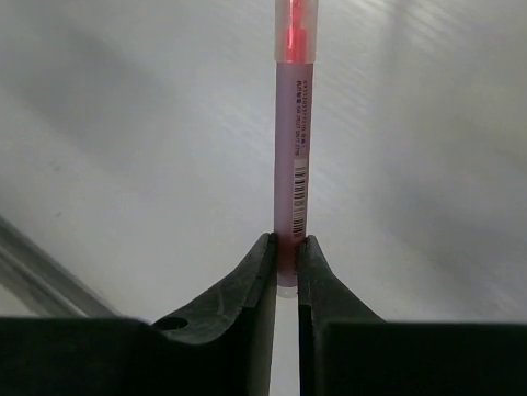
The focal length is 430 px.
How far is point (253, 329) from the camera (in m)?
0.071
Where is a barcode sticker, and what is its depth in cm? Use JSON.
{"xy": [301, 163], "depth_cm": 13.4}
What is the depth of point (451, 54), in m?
0.198
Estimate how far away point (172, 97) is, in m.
0.258
